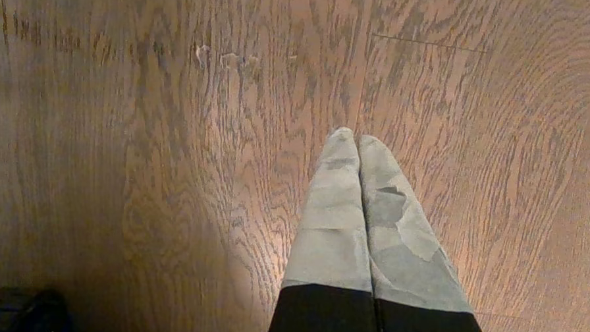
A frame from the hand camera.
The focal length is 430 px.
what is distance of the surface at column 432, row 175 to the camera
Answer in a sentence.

Seen from the camera, the surface at column 432, row 175 lies at a depth of 0.472 m.

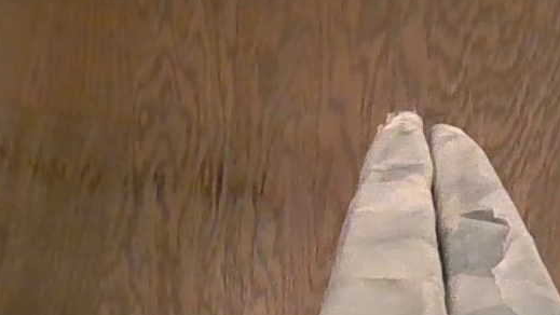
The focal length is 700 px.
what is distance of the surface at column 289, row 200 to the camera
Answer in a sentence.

Seen from the camera, the surface at column 289, row 200 lies at a depth of 0.602 m.

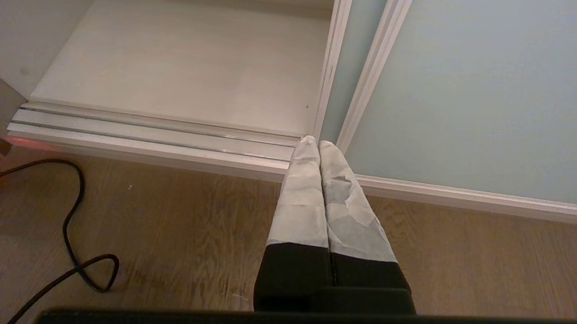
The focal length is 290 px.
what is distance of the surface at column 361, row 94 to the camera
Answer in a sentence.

Seen from the camera, the surface at column 361, row 94 lies at a depth of 0.406 m.

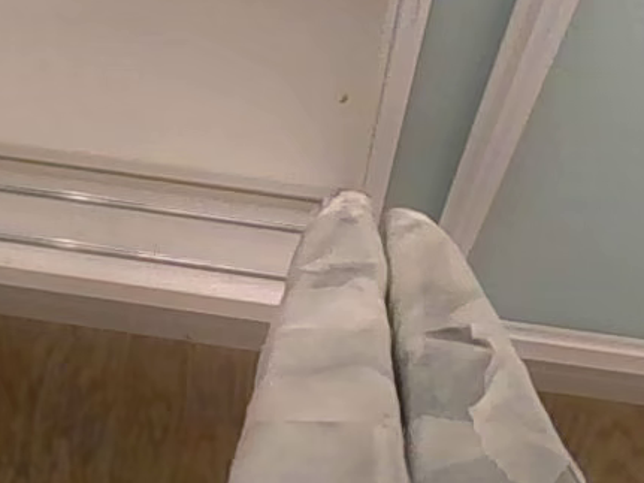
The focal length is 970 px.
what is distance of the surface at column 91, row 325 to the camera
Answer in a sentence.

Seen from the camera, the surface at column 91, row 325 lies at a depth of 0.714 m.

